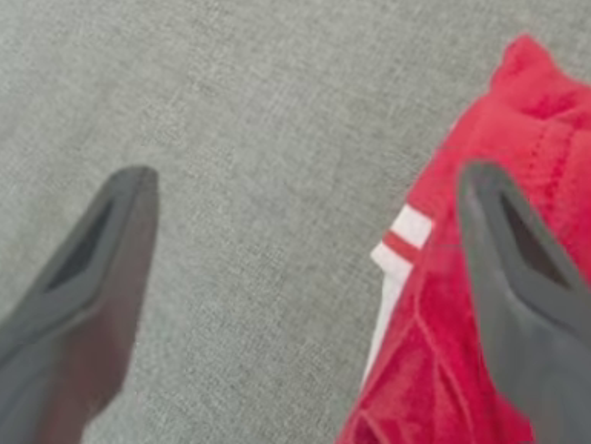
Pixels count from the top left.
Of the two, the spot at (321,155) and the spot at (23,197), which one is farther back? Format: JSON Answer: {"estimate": "spot at (23,197)"}
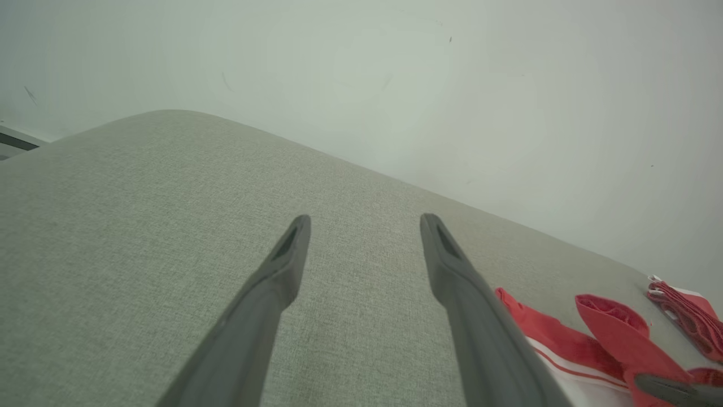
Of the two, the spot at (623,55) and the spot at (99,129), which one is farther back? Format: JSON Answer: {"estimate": "spot at (623,55)"}
